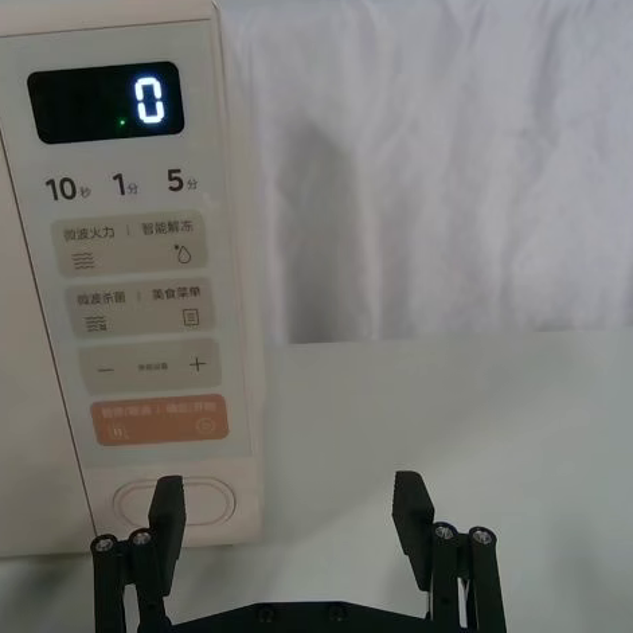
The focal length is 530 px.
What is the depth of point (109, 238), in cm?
20.4
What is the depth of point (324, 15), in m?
0.48
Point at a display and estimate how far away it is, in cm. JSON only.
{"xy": [128, 101], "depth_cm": 18.6}
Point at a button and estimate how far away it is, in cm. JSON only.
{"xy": [208, 499], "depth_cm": 25.2}
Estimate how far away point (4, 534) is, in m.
0.26
